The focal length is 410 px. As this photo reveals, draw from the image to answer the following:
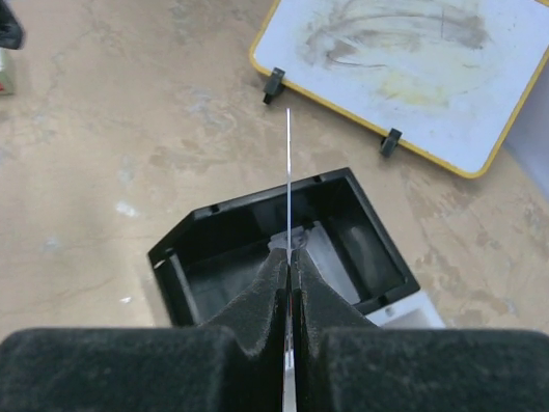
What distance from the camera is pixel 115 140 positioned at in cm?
42.2

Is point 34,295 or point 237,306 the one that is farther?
point 34,295

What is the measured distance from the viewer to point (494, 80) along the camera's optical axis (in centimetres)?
43.7

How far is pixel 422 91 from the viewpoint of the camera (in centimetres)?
44.6

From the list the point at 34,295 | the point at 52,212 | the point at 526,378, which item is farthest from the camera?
the point at 52,212

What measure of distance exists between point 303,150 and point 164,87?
17.3cm

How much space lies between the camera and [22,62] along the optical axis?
1.491 ft

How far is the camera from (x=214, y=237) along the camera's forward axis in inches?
13.25

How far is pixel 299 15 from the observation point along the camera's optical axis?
0.461 metres

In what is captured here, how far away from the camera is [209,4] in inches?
21.84

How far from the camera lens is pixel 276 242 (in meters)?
0.384

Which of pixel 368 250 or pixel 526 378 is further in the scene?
pixel 368 250

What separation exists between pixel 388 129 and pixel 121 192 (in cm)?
28.7

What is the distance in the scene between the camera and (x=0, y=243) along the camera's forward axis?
0.353 m

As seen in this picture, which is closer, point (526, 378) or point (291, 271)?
point (526, 378)

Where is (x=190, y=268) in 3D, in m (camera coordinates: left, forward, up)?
(0.074, 0.362, -0.055)

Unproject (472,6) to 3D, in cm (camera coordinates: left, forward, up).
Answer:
(-21.9, 44.0, 22.0)

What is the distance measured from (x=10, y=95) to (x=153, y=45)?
0.164m

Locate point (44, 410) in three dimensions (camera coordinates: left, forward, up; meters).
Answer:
(0.017, 0.031, -0.015)

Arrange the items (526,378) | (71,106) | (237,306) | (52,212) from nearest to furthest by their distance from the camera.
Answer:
(526,378) < (237,306) < (52,212) < (71,106)

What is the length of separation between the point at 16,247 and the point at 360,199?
0.966ft

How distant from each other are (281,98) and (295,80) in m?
0.034

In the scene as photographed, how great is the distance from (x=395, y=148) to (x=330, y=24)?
0.160 metres
